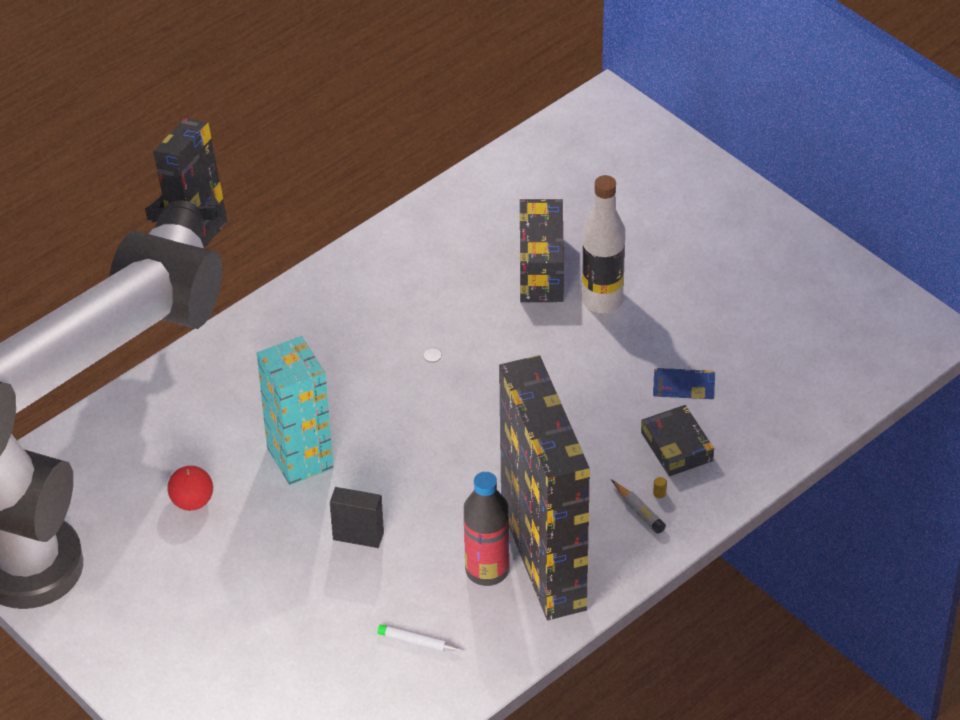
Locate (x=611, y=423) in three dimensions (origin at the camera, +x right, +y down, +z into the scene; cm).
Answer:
(18.3, 8.8, 385.2)

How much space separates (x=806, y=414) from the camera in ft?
12.656

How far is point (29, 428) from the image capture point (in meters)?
5.113

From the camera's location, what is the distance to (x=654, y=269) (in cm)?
405.4

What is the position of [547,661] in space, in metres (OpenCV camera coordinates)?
(0.087, 0.389, 3.576)

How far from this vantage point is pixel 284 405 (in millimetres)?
3665

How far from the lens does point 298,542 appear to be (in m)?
3.716

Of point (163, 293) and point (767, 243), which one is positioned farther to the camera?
point (767, 243)

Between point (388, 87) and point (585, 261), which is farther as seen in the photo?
point (388, 87)

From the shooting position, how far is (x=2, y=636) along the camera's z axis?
15.711 feet

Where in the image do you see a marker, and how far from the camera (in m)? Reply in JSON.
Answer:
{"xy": [415, 638], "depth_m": 3.589}

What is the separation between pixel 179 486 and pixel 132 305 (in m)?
0.270

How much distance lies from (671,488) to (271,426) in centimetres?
54.9

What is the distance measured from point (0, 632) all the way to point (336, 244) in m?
1.129

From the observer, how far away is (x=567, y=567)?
3.550 meters

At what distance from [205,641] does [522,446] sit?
0.493 m

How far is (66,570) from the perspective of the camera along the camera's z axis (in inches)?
143.51

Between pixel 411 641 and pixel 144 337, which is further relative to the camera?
pixel 144 337
